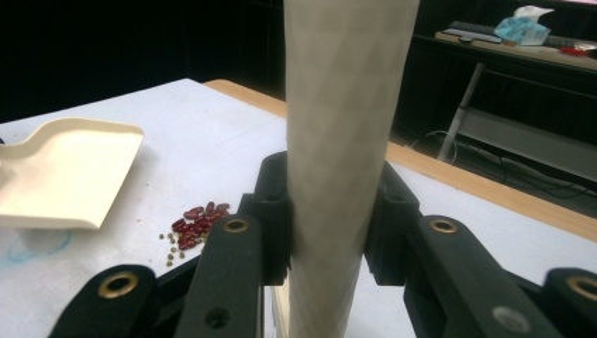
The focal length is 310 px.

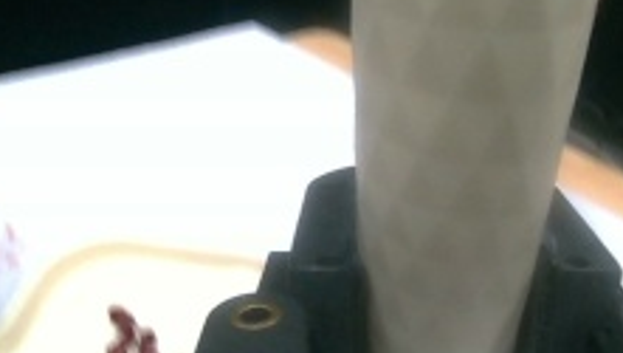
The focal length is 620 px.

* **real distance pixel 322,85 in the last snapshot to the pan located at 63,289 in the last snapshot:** 28cm
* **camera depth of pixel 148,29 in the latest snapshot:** 128cm
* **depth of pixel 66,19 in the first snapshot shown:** 96cm
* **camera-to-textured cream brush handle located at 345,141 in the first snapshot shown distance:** 6cm
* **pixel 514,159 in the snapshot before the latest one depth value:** 173cm
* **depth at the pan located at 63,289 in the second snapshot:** 30cm
